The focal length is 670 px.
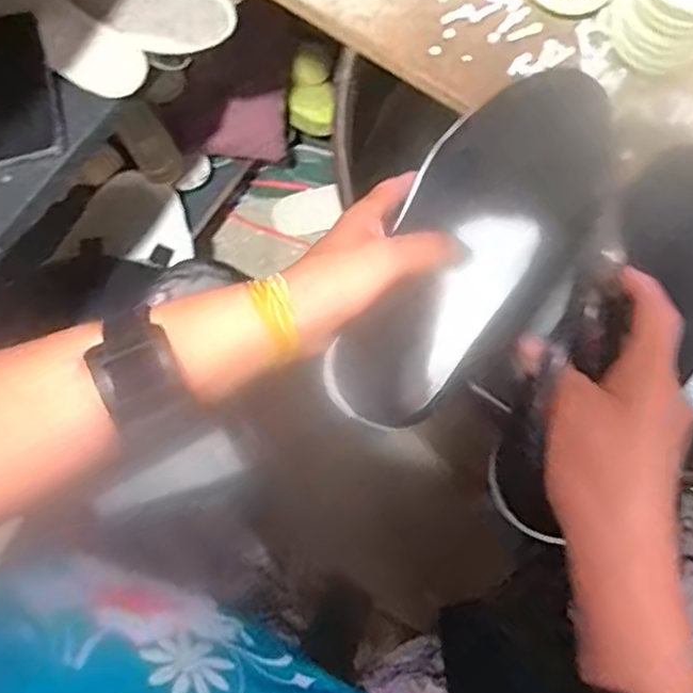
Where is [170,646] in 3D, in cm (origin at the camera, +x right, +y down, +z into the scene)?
(-6.4, 11.0, 27.1)

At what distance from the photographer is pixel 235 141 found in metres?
1.01

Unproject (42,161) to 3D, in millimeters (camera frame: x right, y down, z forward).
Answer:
(-305, -191, 709)

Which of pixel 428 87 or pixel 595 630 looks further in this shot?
pixel 428 87

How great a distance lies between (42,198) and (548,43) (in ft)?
1.72

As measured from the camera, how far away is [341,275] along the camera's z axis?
349 mm

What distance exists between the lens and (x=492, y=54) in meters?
0.46

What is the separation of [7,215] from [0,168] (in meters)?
0.05

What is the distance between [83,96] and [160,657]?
63.2 centimetres

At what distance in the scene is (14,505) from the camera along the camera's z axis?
32.3 cm

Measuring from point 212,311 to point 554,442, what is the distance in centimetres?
17.6

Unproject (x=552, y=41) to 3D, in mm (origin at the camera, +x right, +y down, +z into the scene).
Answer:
(148, -220, 454)

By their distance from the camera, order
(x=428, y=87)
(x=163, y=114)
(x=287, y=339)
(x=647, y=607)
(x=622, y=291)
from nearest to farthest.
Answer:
(x=647, y=607) < (x=622, y=291) < (x=287, y=339) < (x=428, y=87) < (x=163, y=114)

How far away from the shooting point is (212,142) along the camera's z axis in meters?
1.01

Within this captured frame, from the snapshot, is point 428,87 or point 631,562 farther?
point 428,87

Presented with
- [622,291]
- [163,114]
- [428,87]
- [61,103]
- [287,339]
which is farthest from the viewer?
[163,114]

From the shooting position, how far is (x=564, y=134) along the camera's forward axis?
40.1 cm

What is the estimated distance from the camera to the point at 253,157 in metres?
1.03

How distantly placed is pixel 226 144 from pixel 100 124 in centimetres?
31.3

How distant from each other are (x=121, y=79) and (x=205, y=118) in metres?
0.27

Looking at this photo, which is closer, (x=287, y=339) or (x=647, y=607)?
(x=647, y=607)

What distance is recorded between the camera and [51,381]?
320 mm

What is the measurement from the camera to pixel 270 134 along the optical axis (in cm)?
102.3
